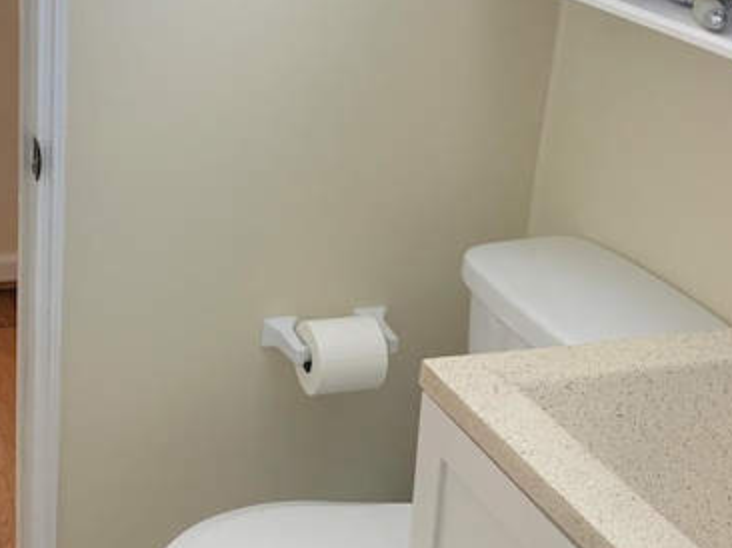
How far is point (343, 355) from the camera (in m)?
1.93
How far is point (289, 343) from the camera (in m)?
1.98
